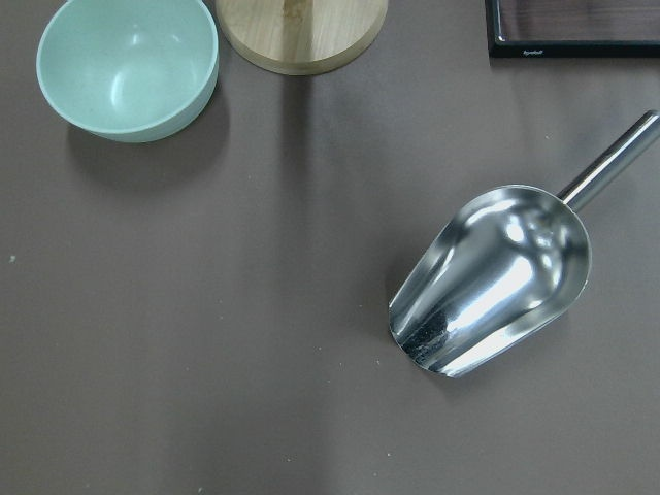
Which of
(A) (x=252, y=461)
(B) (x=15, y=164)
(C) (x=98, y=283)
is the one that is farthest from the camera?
(B) (x=15, y=164)

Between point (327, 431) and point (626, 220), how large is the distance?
0.917 ft

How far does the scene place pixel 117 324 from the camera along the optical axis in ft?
1.19

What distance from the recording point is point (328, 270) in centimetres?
36.7

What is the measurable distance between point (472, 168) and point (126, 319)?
29.5 centimetres

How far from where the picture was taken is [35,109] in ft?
1.33

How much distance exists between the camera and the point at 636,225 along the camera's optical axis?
36.9 centimetres

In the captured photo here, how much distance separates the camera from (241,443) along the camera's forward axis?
1.115ft

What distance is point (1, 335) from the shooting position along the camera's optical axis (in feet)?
1.19

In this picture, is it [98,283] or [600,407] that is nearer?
[600,407]

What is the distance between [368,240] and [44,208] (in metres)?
0.26

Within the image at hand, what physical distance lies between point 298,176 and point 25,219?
22.2 centimetres

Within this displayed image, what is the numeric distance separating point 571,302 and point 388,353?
13.0cm

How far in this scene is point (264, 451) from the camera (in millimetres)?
339

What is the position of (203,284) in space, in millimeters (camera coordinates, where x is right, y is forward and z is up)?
(-98, 367, -29)

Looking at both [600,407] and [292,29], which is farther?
[292,29]

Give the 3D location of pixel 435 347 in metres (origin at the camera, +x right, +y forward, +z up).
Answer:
(0.074, 0.340, -0.072)

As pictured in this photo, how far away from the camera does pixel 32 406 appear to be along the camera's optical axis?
1.145 ft

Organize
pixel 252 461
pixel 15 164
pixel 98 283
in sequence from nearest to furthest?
pixel 252 461
pixel 98 283
pixel 15 164

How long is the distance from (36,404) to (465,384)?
0.31m

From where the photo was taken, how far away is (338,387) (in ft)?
1.14

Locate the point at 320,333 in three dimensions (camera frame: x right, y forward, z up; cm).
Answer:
(-0.8, 35.6, -6.6)

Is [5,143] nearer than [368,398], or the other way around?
[368,398]
